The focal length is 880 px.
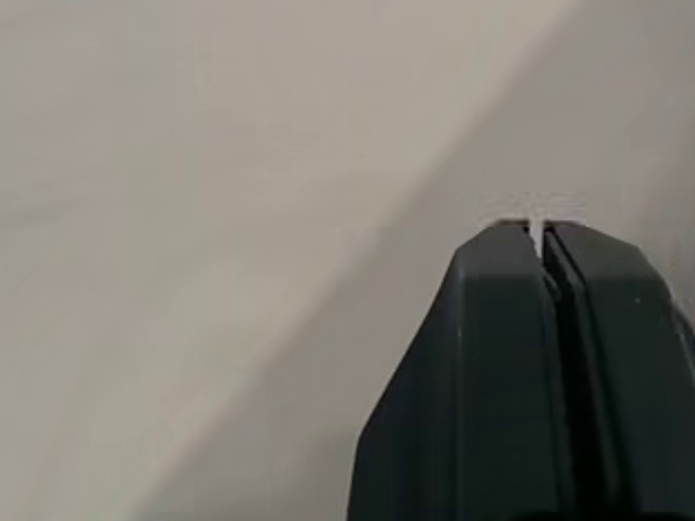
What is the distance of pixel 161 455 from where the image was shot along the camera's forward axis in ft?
0.78

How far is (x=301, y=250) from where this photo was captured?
0.28 metres

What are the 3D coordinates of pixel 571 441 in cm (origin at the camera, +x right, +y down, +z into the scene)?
(1.7, 1.4, 6.5)

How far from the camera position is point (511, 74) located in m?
0.33

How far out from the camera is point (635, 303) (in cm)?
7.0

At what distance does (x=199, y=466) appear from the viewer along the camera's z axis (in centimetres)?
23.2

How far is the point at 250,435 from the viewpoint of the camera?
23.5 cm

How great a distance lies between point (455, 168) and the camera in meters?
0.29

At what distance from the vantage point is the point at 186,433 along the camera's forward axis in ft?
0.79

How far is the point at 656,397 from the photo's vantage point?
0.06 m
